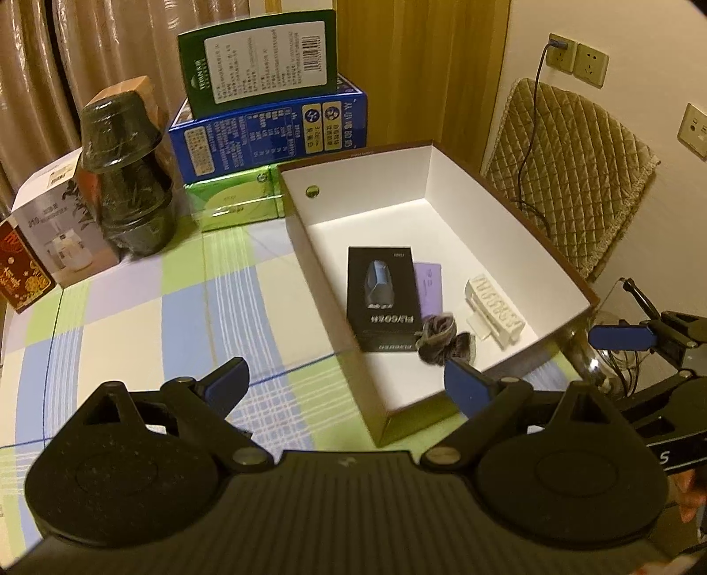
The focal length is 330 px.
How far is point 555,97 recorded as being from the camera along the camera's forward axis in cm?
56.7

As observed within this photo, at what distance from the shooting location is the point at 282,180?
1.274 ft

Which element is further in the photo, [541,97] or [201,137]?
[541,97]

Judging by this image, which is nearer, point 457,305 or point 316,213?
point 457,305

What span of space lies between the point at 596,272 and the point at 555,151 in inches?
12.44

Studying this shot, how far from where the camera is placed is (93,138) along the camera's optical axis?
0.978 feet

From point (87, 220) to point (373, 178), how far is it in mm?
445

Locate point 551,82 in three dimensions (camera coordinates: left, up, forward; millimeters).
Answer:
(-507, 495, 591)

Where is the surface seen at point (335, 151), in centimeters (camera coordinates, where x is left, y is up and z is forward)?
(1.7, 19.4, 46.3)

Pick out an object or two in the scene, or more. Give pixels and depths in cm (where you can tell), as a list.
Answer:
- purple flat pack (429, 287): 39.4 cm
- black FLYCO carton (382, 296): 35.5 cm
- dark hair tie (442, 338)
- dark wrapped jar (127, 177): 36.7 cm

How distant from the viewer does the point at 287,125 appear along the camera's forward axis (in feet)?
1.349

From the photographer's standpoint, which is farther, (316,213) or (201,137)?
(316,213)

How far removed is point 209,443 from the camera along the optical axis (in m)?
0.063

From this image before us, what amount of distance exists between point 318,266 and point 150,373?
252 millimetres

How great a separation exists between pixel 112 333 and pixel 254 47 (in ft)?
1.380

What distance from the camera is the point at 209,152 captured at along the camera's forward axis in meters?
0.403

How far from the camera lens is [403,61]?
1.959ft

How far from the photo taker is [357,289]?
363 millimetres
